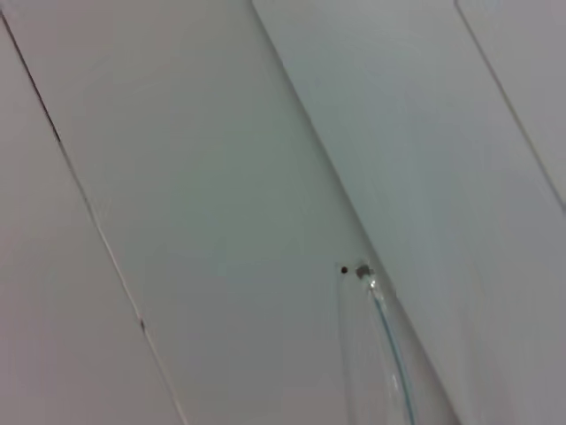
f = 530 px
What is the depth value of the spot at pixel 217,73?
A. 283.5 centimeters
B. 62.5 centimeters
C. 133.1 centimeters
B.
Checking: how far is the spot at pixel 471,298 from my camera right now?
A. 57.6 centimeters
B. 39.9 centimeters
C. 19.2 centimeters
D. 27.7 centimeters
A.
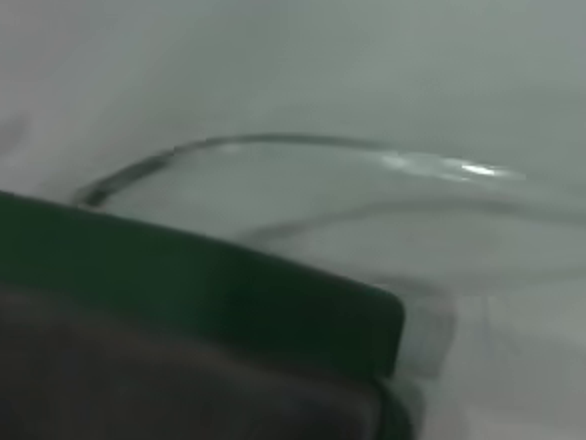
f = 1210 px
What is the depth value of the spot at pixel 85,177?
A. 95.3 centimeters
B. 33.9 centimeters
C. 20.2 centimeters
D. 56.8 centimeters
B.
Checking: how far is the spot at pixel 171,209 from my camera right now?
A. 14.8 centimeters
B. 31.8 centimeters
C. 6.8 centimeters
B.
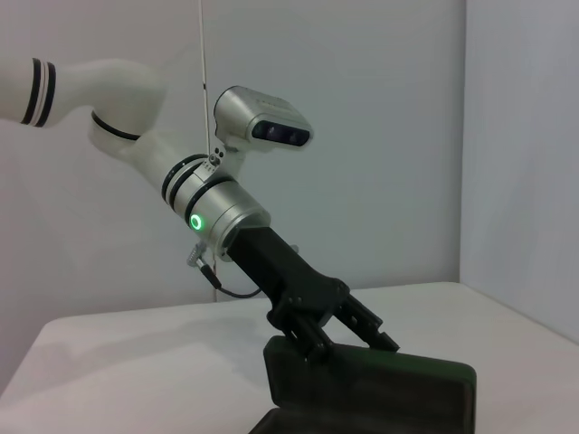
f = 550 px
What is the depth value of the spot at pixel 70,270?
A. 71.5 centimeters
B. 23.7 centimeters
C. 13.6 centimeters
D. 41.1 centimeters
A.
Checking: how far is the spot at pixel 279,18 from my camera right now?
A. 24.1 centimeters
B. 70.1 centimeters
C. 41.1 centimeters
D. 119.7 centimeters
B.
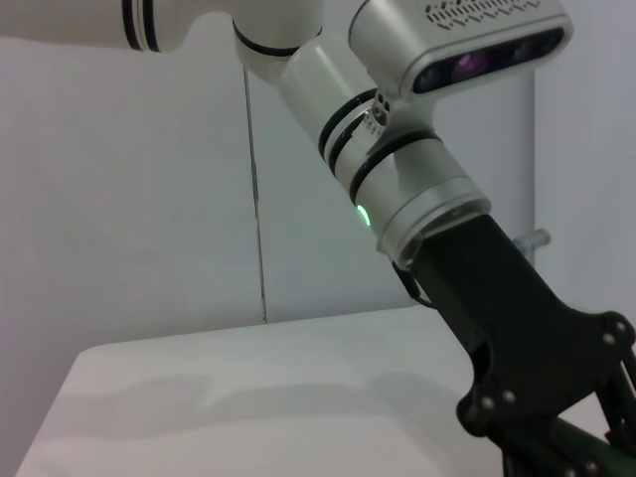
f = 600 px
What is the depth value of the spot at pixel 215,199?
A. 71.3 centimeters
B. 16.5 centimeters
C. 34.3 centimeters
A.
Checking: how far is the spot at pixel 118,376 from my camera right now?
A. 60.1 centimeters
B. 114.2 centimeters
A.
